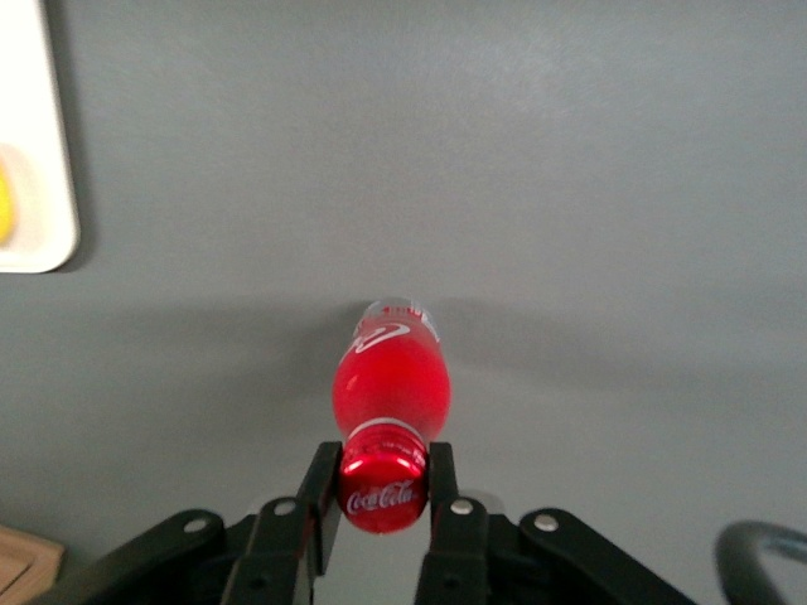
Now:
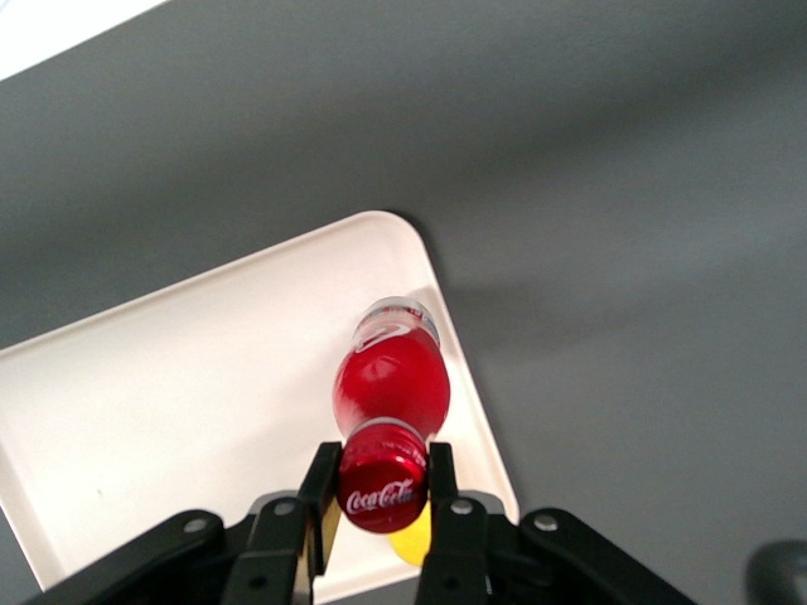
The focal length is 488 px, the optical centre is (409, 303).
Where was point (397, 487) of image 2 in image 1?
moved
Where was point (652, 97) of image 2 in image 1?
out of view
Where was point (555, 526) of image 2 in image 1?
on the gripper
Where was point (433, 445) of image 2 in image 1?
on the gripper
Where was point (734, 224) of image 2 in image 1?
[337, 24]
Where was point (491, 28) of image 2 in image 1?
out of view
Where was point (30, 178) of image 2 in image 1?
out of view
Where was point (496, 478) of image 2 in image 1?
[52, 194]
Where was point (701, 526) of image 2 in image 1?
[236, 310]
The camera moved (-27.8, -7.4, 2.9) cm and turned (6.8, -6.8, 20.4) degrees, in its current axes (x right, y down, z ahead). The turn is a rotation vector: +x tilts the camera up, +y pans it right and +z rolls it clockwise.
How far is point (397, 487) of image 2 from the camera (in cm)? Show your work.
Match in image 1: it moved, so can't triangulate
Estimated depth: about 13.0 cm
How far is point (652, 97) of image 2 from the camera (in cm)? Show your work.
Match in image 1: out of view, so can't triangulate
Estimated depth: about 31.1 cm
